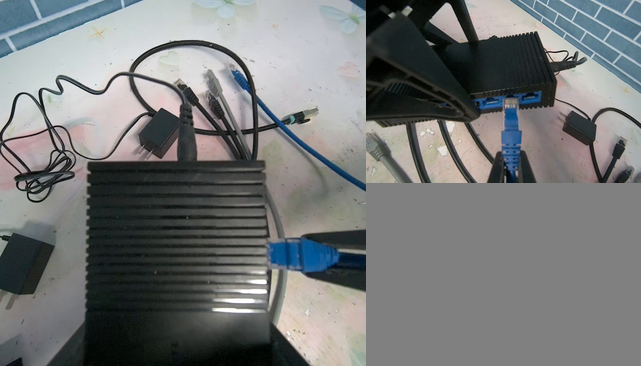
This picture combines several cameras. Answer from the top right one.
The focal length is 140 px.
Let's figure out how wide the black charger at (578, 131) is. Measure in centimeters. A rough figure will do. 4 centimeters
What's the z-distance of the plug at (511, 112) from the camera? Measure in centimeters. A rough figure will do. 10 centimeters
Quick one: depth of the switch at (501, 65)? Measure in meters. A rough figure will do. 0.11 meters
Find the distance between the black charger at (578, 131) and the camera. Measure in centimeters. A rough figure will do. 25 centimeters
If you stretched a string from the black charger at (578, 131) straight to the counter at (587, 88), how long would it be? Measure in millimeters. 152 millimeters
